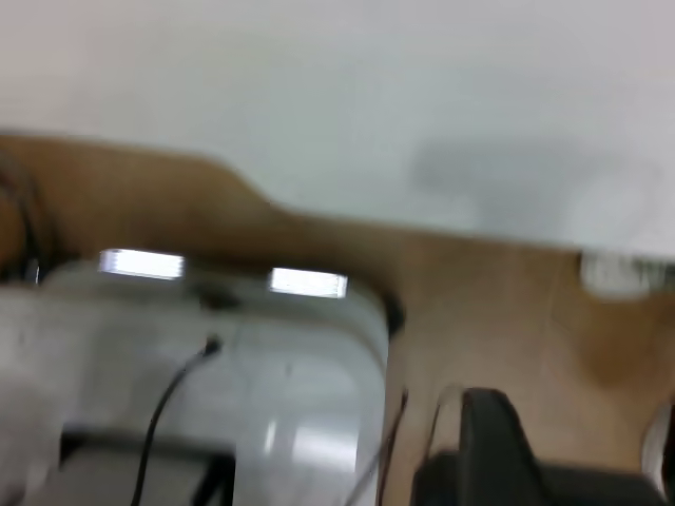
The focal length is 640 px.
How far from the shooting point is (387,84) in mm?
382

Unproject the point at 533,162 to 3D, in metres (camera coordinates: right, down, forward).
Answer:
(0.120, -0.057, 0.383)

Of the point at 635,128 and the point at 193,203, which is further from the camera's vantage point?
the point at 193,203

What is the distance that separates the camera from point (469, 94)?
0.379 m

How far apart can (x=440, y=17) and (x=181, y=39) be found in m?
0.153

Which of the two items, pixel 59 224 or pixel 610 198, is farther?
pixel 59 224

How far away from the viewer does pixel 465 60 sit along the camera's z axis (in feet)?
1.233

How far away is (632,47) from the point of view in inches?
14.45

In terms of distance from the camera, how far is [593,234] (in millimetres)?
388

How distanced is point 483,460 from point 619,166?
32.9 centimetres

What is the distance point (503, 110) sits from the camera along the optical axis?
0.379 metres

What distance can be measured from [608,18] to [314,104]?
0.567ft

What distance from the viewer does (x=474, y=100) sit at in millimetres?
380

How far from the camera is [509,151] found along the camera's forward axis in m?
0.383

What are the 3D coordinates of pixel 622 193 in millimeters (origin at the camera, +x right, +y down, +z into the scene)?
(172, -38, 382)

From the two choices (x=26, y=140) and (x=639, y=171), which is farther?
(x=26, y=140)

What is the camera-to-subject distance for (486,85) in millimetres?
378

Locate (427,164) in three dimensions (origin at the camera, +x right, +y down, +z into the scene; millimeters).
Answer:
(58, -57, 388)

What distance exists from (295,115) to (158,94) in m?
0.085

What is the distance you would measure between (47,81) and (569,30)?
0.312m
